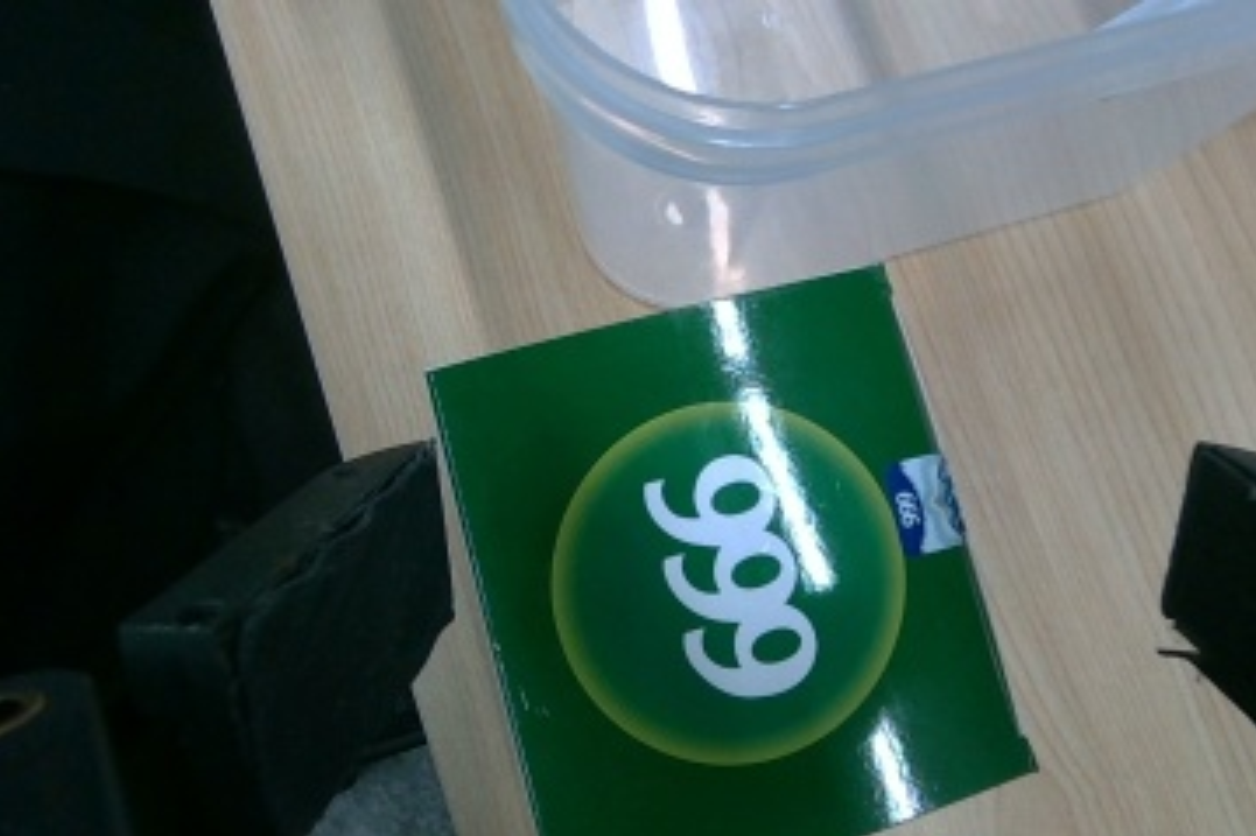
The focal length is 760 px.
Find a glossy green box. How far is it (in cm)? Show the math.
Position in the image: (750, 666)
Endpoints: (494, 641), (955, 523)
Span in the image = √((955 − 494)² + (641 − 523)²) = 476 px
Physical span ≈ 7.4 cm
Distance from the camera = focal length × physical span / span in the image = 760 × 7.4 / 476 = 11.8 cm
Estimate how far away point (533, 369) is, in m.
0.12
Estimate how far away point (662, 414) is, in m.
0.12
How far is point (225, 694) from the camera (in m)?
0.06
